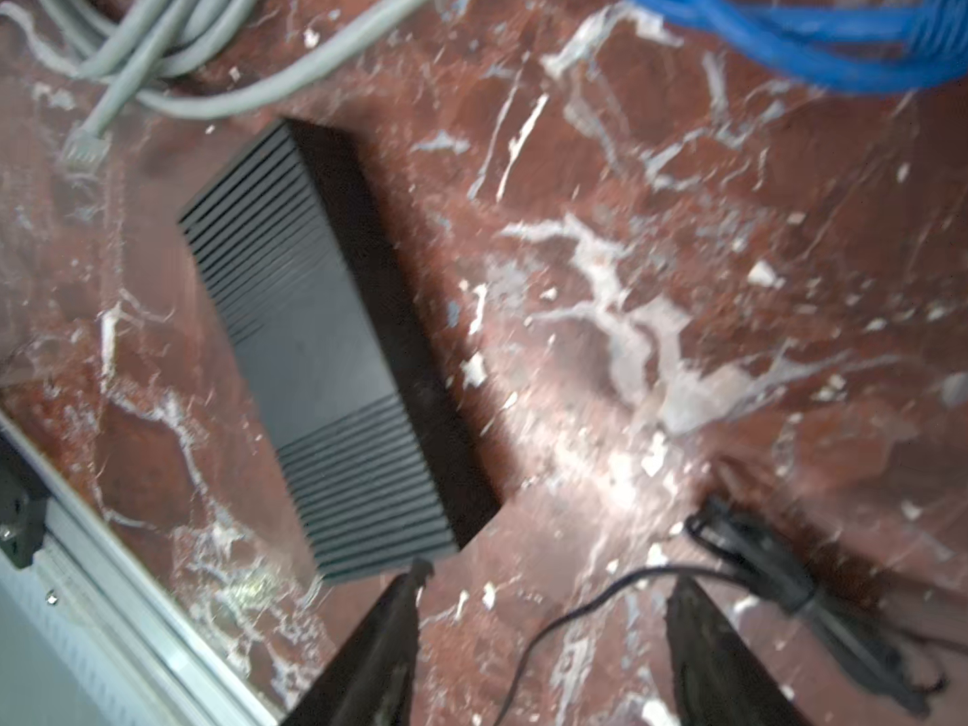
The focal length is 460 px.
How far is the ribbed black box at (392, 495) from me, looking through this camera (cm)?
14.8 cm
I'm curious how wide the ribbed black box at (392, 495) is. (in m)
0.067 m
